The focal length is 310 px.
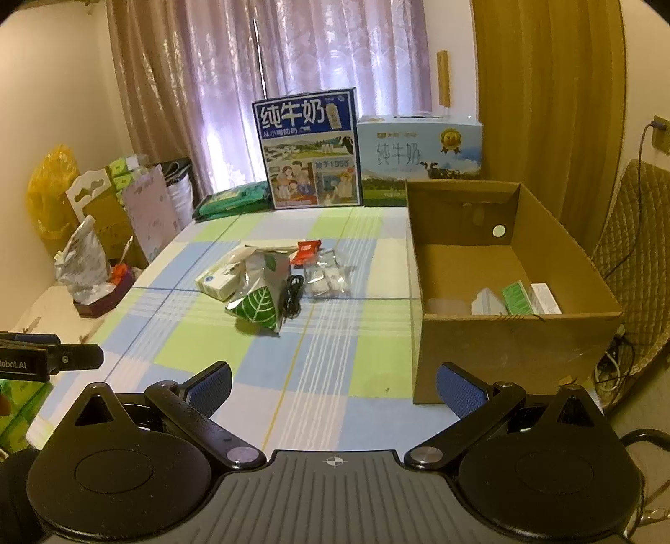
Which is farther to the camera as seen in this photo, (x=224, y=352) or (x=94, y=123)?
(x=94, y=123)

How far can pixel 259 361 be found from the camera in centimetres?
39.5

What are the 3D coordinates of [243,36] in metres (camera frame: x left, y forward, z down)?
(0.454, 1.160, -1.281)

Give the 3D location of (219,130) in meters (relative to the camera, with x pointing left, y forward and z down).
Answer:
(0.637, 1.522, -0.890)

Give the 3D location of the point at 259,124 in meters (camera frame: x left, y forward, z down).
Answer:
(0.165, 0.623, -0.370)

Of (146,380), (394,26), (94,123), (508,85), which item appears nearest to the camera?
(146,380)

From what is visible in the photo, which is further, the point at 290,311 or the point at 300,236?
the point at 300,236

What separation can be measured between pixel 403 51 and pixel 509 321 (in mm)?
1470

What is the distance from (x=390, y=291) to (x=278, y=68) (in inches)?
56.32

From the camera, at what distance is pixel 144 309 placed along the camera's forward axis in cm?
51.3

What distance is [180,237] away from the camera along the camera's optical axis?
71.9cm

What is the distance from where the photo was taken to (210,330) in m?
0.45

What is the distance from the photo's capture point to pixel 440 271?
49.5cm

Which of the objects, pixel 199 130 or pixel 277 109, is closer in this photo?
pixel 277 109

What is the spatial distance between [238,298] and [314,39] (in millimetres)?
1456

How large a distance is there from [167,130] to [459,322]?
1999 millimetres

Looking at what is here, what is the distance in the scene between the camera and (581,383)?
26.5 cm

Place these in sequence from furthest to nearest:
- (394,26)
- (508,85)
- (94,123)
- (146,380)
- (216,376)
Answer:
(94,123)
(394,26)
(508,85)
(146,380)
(216,376)

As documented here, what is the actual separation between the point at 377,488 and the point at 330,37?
168.6cm

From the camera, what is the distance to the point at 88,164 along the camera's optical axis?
4.511 feet

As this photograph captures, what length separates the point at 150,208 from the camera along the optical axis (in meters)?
1.26

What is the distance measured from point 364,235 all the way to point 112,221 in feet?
3.71

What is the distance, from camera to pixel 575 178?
0.67 metres
